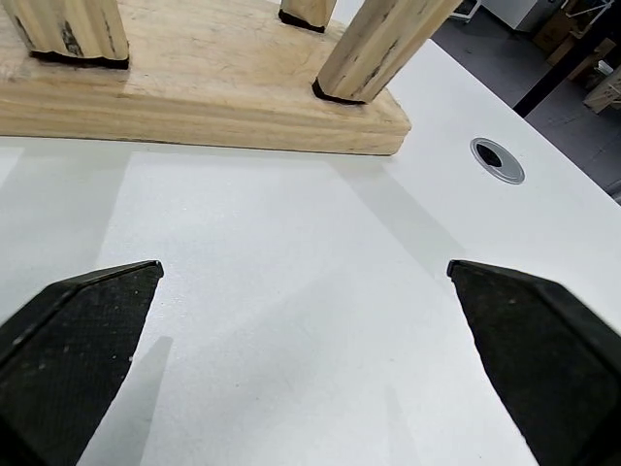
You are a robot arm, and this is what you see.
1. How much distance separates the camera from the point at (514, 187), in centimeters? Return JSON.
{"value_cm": 26.1}
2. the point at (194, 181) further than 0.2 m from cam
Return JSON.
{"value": false}
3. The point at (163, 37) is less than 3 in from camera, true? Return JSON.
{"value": false}
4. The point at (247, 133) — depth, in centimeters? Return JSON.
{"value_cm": 17.2}
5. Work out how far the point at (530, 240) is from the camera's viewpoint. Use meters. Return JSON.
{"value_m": 0.227}
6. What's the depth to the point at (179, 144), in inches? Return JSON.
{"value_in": 6.6}
